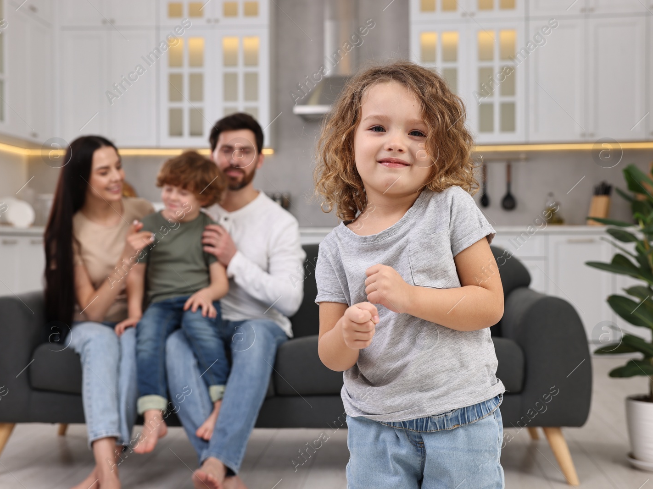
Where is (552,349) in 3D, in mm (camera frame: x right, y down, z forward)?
(639, 298, 1723)

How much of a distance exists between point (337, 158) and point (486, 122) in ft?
11.4

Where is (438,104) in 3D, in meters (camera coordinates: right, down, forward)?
(0.14, -0.17, 0.74)

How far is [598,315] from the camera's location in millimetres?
3788

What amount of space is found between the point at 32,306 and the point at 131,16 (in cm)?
290

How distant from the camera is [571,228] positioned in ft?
12.4

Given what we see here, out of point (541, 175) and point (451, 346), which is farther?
point (541, 175)

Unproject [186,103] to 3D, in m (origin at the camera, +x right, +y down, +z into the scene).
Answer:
(-0.95, -0.96, 4.16)

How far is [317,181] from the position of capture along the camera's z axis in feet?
2.87

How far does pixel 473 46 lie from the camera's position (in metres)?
3.99

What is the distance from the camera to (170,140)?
13.7 feet

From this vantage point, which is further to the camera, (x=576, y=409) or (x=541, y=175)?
(x=541, y=175)

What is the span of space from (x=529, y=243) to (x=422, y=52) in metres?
1.44

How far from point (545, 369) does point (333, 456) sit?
2.46ft

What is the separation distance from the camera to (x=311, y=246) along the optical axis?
2.34 metres

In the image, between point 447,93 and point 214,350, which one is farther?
point 214,350

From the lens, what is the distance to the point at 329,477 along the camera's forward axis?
5.92ft

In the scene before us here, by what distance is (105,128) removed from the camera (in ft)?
13.7

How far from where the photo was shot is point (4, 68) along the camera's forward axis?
3.63 m

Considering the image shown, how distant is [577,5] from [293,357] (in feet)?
10.9

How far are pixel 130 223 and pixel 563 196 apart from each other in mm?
3265

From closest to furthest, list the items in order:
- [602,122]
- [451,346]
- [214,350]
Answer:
[451,346] → [214,350] → [602,122]

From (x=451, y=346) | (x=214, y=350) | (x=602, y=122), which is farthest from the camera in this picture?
(x=602, y=122)
